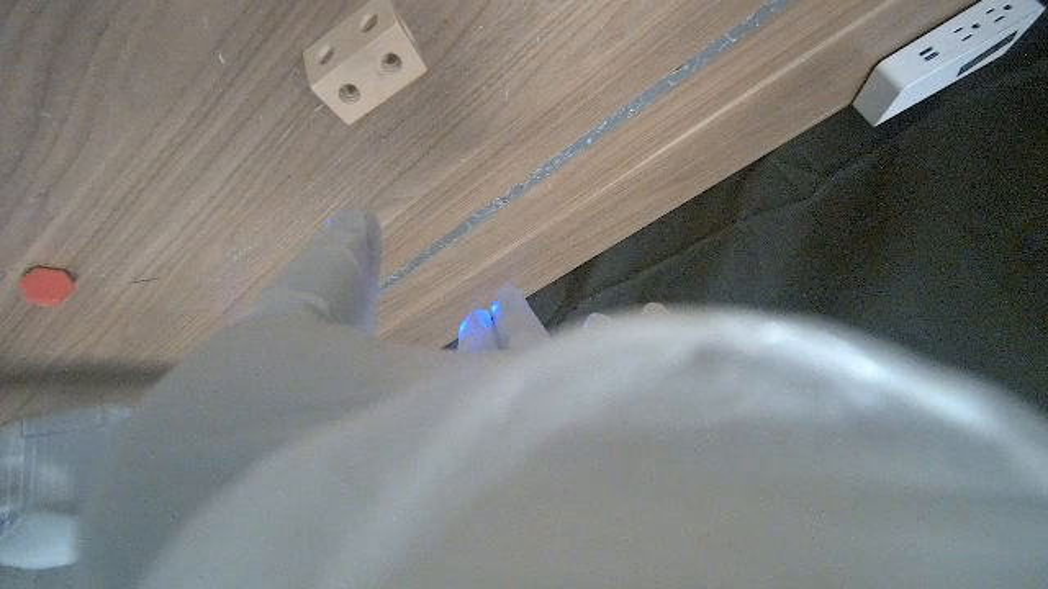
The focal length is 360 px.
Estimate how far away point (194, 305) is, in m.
0.358
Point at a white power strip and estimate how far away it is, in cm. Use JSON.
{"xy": [914, 76], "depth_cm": 42.0}
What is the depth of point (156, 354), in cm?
40.0
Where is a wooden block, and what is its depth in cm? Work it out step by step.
Position in the image: (365, 64)
Endpoints: (317, 92), (407, 30)
Apparent span = sqrt((407 - 317)^2 + (92 - 30)^2) = 109 px
Actual span ≈ 6.1 cm
Depth = focal length * actual span / apparent span = 360 * 6.1 / 109 = 20.1 cm
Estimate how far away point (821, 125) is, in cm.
52.0
